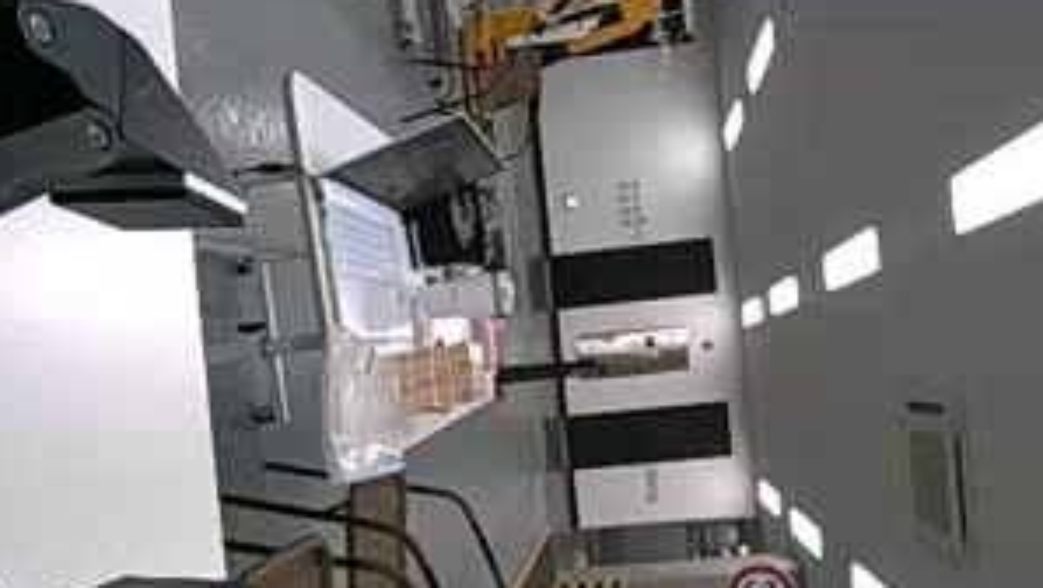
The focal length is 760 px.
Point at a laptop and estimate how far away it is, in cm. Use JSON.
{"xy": [372, 190], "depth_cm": 125.8}
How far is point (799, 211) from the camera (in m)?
6.646
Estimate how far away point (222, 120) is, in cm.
235.9
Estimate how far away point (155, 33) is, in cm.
55.9
